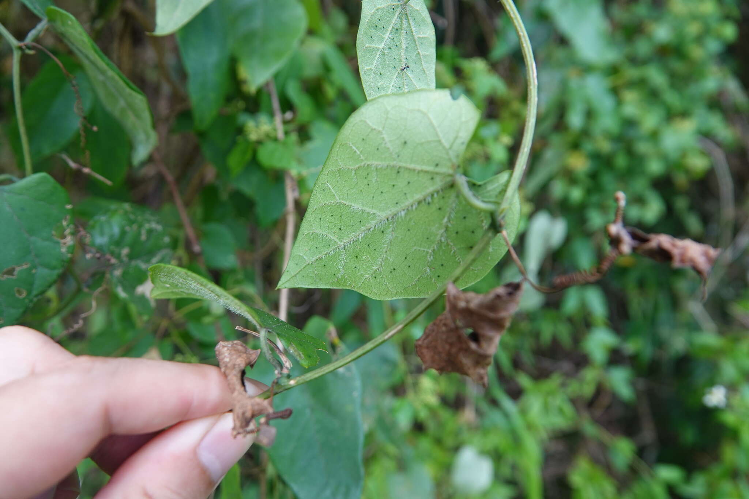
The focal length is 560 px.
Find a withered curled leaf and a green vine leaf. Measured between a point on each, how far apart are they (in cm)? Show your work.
Withered curled leaf: pixel (660, 245), depth ≈ 12.8 cm
Green vine leaf: pixel (398, 202), depth ≈ 13.0 cm
Difference across the image ≈ 6.0 cm
Depth difference = 13.0 - 12.8 = 0.2 cm
Total distance = √(difference across the image² + depth difference²) = √(6.0² + 0.2²) = 6.0 cm
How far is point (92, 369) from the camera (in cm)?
13.5
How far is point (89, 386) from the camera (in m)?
0.132
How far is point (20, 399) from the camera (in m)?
0.123
